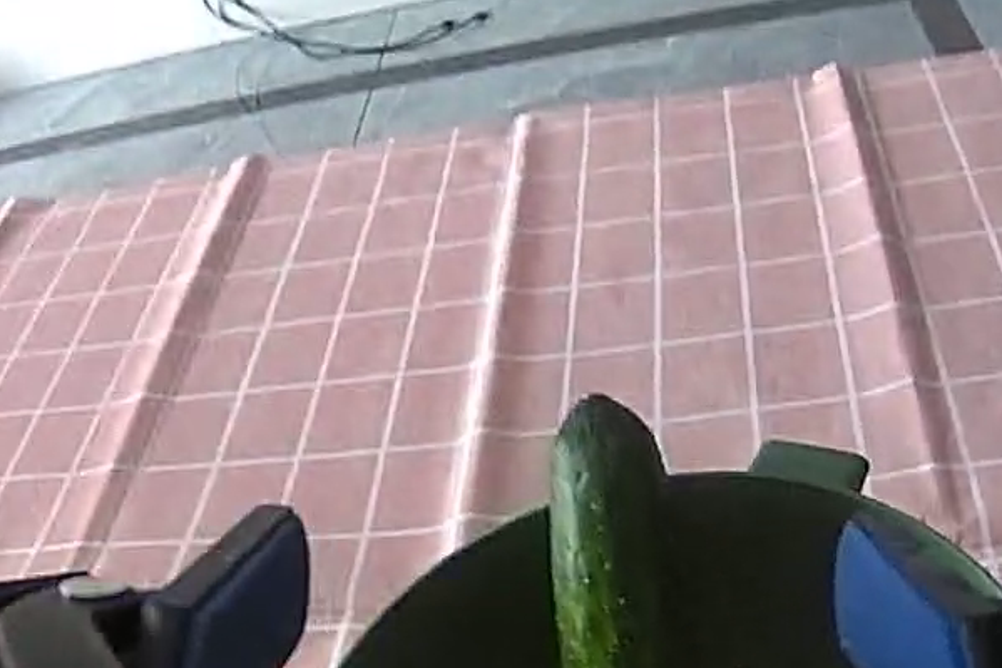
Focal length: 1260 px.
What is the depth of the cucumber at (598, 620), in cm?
33.1
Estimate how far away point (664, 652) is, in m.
0.320
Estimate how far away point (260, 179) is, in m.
0.722
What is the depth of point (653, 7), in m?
1.746
